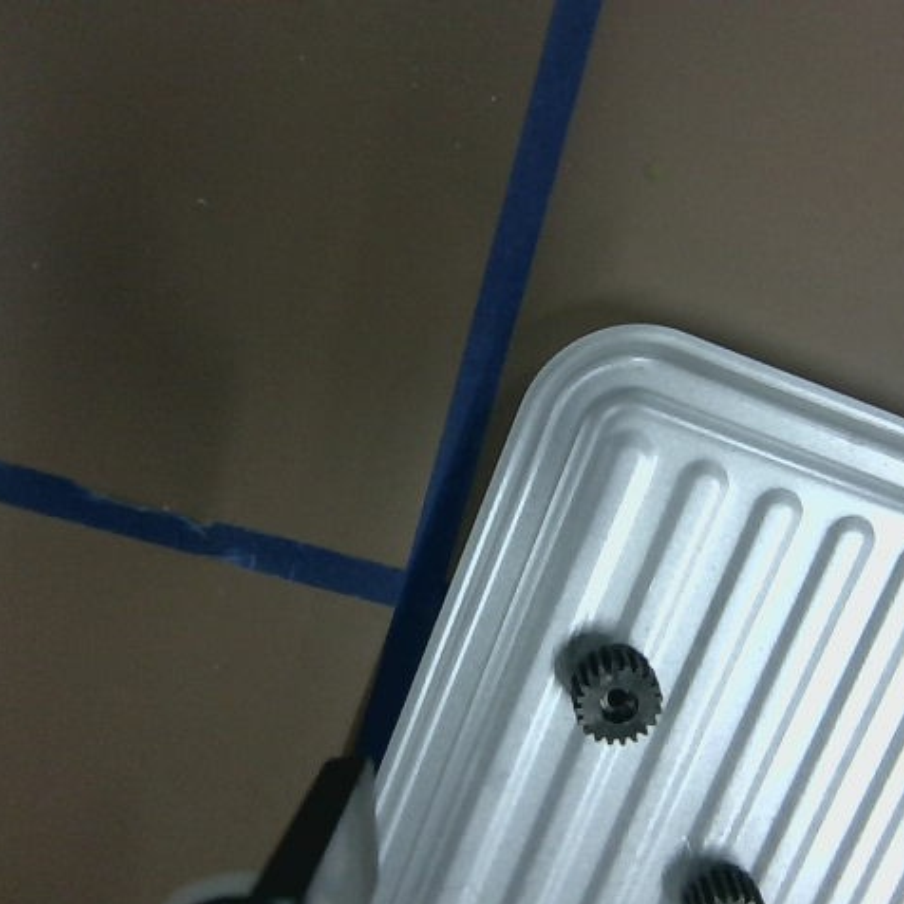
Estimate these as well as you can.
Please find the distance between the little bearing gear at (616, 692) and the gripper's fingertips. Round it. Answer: That's about 5 cm.
